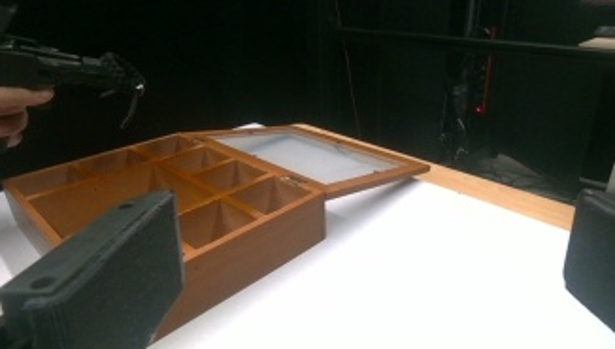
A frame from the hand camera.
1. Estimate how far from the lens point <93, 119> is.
Around 118 cm
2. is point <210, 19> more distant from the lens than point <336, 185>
Yes
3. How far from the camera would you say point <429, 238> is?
Around 39 cm
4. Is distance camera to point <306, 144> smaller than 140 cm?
Yes
